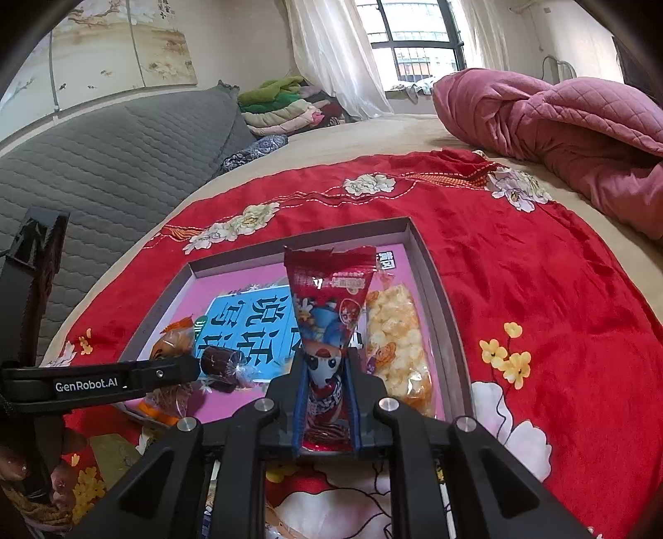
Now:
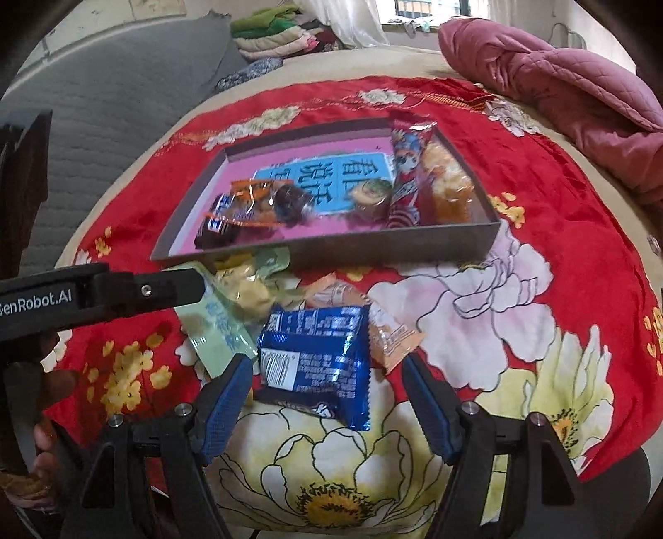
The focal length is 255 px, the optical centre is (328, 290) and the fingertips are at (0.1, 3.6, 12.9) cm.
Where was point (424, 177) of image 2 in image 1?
[361, 367]
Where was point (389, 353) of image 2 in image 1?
out of view
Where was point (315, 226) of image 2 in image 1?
[246, 397]
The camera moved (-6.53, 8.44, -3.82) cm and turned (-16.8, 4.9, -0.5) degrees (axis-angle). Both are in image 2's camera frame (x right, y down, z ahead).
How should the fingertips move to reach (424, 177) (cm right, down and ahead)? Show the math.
Same point in image 1: (361, 367)
Lens distortion: too large to triangulate
Estimated depth ≈ 16.8 cm
Right of the camera ≈ 7.2 cm
Down from the camera ≈ -8.4 cm
Offset = (right, down, depth) - fingertips = (7.2, -8.4, 16.8) - (0.1, 3.6, 12.9) = (7.1, -12.0, 3.9) cm
Would closing now pinch that exact spot? no
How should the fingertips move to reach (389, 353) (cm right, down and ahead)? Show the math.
Same point in image 1: out of view, so can't triangulate
Estimated depth ≈ 13.6 cm
Right of the camera ≈ 3.4 cm
Down from the camera ≈ 3.5 cm
Offset = (right, down, depth) - fingertips = (3.4, 3.5, 13.6) - (0.1, 3.6, 12.9) = (3.3, -0.1, 0.7) cm
Would closing now pinch that exact spot? maybe
